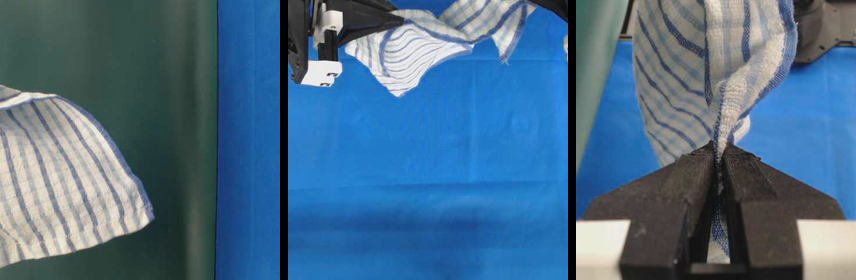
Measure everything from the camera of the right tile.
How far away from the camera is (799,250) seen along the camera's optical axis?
0.255 feet

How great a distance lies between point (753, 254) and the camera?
7.8cm

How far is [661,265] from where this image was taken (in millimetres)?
77

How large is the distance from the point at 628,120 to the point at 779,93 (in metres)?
0.286

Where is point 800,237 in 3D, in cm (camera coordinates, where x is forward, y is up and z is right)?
(8.2, -2.1, 1.9)

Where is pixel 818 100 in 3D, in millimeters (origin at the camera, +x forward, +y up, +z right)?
(683, 74, 188)

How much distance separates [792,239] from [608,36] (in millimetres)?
730

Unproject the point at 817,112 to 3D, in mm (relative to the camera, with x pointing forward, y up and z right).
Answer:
(667, 50, 182)

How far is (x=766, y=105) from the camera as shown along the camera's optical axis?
68.4 cm

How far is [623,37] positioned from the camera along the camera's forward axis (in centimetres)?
79.1

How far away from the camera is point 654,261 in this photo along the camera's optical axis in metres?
0.077

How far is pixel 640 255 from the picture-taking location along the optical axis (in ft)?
0.254

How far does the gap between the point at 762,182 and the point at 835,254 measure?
3.6 cm

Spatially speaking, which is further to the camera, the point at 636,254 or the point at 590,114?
the point at 590,114

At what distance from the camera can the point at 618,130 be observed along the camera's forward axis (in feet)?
2.216

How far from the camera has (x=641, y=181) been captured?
108 millimetres

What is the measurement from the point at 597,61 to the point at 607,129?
0.132 metres

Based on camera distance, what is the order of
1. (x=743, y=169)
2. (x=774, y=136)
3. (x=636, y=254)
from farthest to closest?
(x=774, y=136)
(x=743, y=169)
(x=636, y=254)

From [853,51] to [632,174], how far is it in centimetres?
48.7

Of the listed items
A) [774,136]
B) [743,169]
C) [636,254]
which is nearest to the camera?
[636,254]

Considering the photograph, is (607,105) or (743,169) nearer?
(743,169)

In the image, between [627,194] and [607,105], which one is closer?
[627,194]
